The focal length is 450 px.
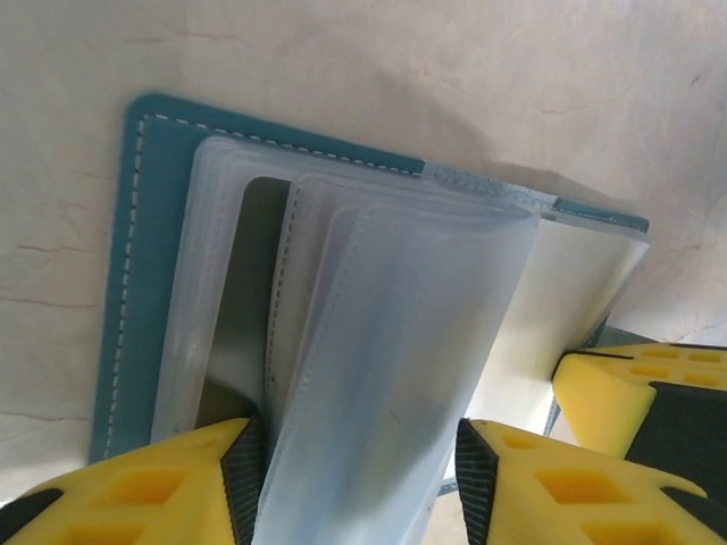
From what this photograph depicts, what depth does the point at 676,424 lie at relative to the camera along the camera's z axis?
0.115m

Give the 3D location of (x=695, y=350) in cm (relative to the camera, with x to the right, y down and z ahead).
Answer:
(11.2, 2.5, 14.6)

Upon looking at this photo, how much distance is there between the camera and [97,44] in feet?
0.214

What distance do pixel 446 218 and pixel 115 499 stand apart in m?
0.070

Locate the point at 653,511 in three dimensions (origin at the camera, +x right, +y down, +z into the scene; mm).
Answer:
(38, 31, 57)

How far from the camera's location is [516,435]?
0.261 feet

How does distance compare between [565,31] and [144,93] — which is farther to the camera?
[565,31]

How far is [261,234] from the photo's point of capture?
0.084 meters

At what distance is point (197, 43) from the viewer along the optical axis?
7.1 cm

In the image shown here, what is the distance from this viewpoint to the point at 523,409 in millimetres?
155

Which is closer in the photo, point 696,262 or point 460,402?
point 460,402

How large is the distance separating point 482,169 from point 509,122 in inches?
0.51

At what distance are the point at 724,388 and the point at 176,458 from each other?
5.23 inches

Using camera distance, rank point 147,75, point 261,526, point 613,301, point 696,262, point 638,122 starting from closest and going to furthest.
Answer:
1. point 147,75
2. point 261,526
3. point 638,122
4. point 613,301
5. point 696,262

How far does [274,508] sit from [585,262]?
11.0 cm

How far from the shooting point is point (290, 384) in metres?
0.089

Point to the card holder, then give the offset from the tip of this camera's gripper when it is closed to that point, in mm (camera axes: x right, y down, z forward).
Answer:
(170,261), offset (-35, -37, -10)

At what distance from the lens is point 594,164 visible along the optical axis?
129mm
